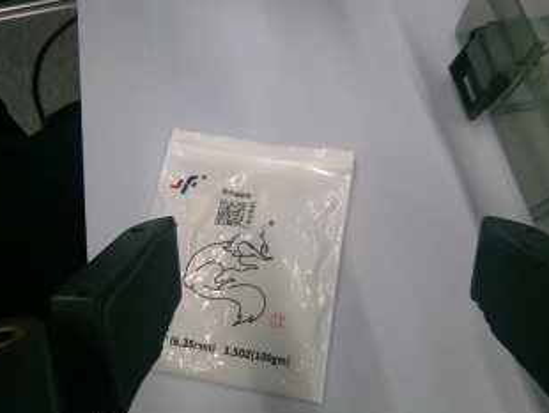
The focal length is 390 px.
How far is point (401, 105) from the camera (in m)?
0.17
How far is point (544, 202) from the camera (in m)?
0.14
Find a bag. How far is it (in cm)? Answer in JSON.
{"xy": [254, 197], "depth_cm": 15.7}
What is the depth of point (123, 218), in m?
0.16
